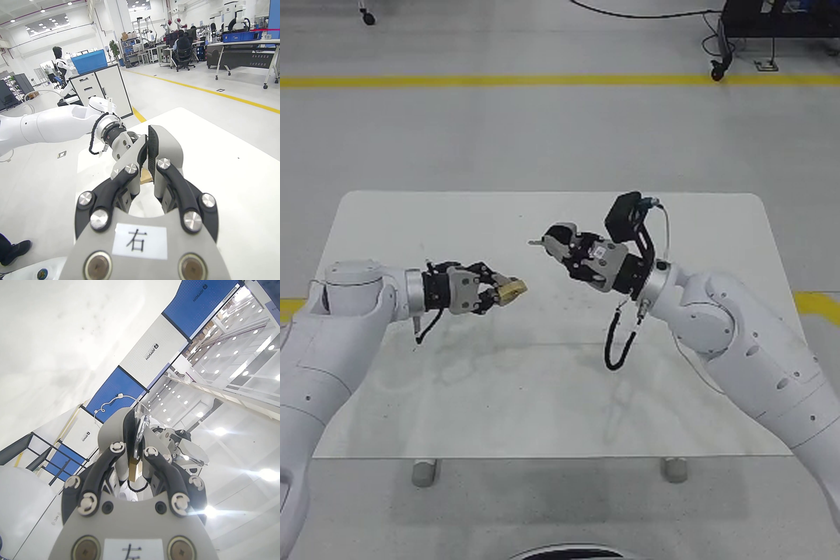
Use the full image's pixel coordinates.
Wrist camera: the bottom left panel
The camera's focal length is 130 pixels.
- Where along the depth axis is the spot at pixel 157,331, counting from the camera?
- Approx. 9.2 ft
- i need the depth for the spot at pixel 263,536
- Approx. 13.9 ft
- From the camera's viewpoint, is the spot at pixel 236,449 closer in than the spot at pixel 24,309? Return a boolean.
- False
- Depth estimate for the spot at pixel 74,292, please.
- Approx. 0.4 ft
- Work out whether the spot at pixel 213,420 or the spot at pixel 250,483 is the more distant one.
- The spot at pixel 213,420
